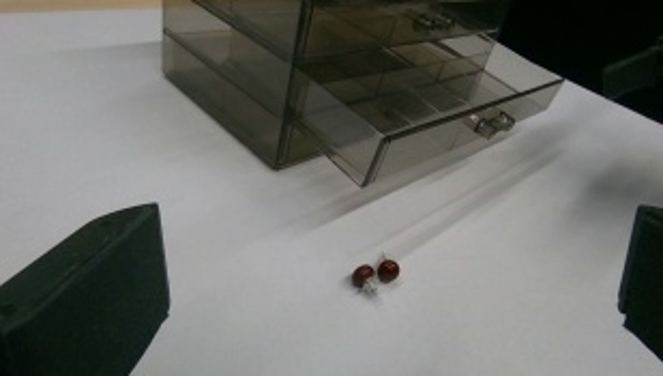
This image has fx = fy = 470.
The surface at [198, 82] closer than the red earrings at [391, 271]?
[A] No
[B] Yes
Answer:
A
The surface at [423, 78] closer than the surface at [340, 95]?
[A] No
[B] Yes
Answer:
A
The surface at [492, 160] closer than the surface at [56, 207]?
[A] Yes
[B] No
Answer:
B
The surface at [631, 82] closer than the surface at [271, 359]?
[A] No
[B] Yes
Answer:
A
